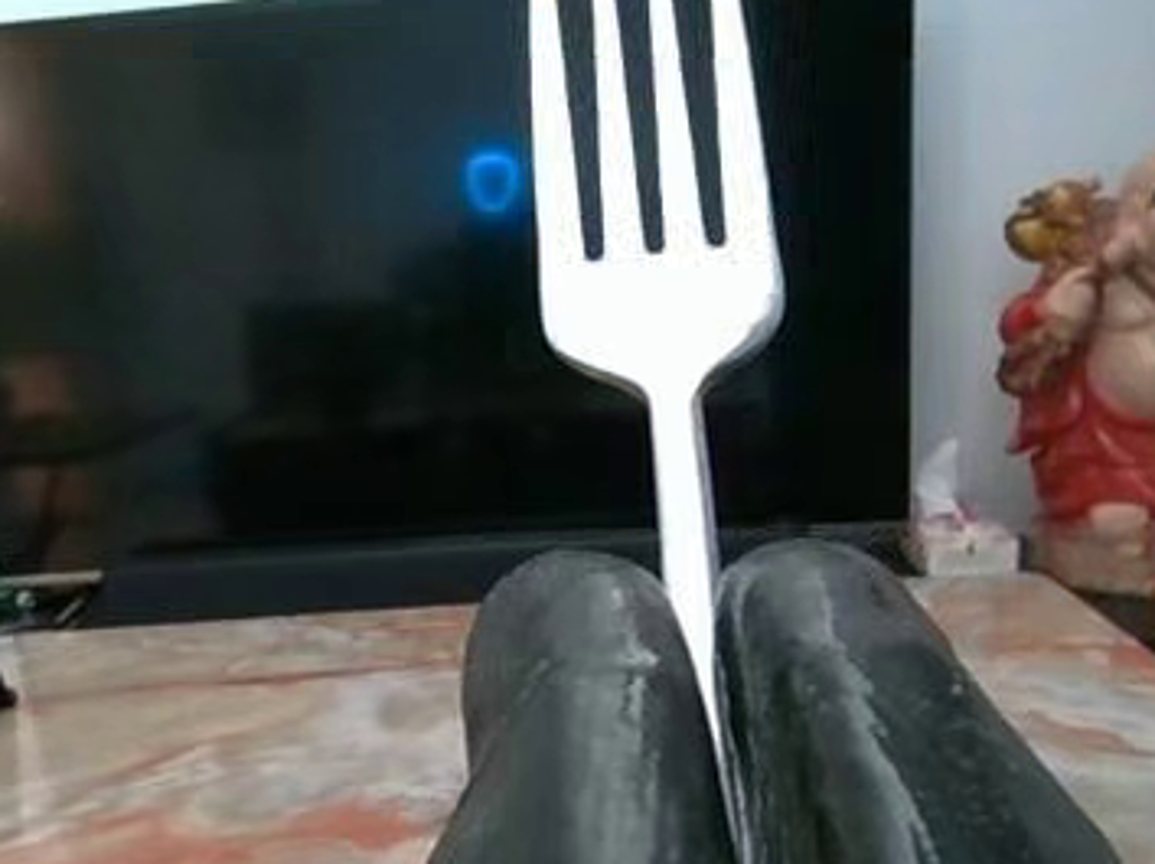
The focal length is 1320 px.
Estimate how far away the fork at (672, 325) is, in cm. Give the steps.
True span ~ 2.2 cm
Endpoints: (548, 339), (778, 314)
Span in the image = sqrt((778 - 548)**2 + (339 - 314)**2) = 231 px
Distance = focal length * true span / span in the image = 1320 * 2.2 / 231 = 12.6 cm
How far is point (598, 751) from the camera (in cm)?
6.9
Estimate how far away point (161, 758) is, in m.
0.69
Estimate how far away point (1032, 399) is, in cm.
140.0
